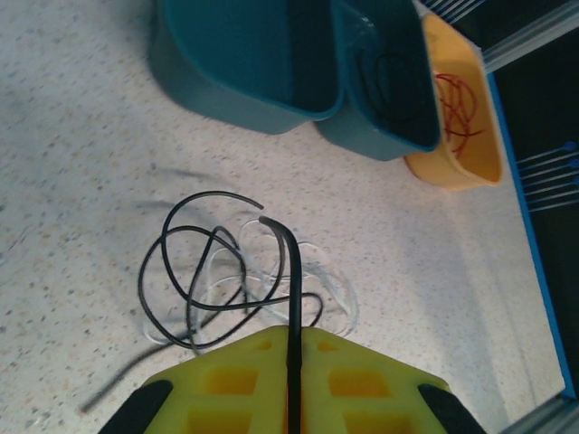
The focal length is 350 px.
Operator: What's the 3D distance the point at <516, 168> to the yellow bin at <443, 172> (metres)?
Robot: The distance is about 0.433 metres.
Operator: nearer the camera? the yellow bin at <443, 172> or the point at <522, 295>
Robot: the yellow bin at <443, 172>
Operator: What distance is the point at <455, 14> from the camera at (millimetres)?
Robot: About 686 millimetres.
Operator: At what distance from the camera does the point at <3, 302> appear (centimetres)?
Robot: It's 19.2 centimetres away.
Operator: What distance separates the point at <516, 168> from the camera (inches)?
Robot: I'd estimate 29.9 inches.
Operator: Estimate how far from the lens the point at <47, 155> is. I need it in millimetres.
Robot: The depth is 221 millimetres.
